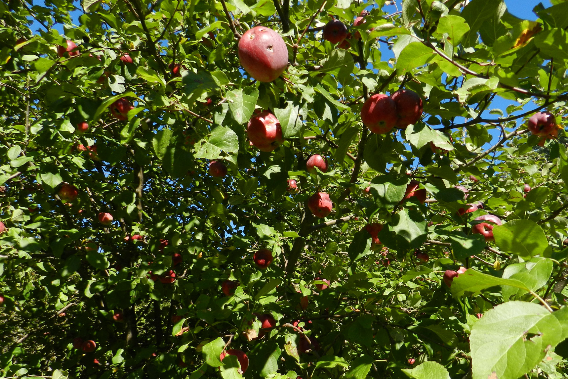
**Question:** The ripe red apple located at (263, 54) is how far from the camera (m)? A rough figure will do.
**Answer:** around 0.48 m

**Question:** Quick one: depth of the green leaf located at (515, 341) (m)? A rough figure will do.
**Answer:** around 0.28 m

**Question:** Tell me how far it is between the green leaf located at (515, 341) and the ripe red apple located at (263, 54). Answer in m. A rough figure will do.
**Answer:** around 0.41 m

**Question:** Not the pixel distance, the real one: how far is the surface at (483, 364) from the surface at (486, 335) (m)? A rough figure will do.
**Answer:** around 0.02 m

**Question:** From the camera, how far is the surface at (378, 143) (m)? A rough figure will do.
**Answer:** around 0.57 m

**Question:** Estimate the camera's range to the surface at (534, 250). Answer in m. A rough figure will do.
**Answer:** around 0.37 m

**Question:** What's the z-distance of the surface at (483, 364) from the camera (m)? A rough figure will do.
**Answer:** around 0.27 m

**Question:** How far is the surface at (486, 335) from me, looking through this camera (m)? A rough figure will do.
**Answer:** around 0.28 m

